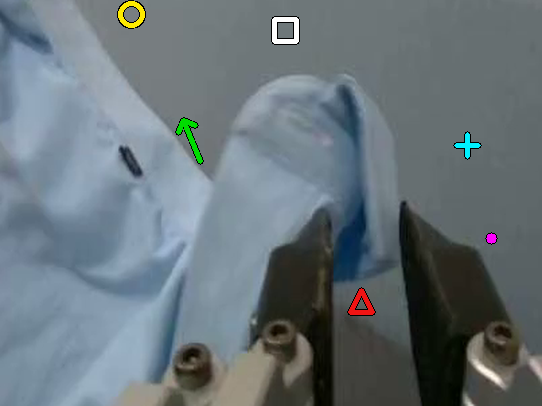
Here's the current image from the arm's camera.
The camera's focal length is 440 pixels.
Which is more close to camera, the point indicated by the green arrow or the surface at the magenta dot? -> the surface at the magenta dot
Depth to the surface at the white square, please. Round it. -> ~57 cm
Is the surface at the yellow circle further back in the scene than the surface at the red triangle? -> yes
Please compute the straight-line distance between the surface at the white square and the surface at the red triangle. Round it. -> ~28 cm
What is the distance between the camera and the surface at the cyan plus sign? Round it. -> ~44 cm
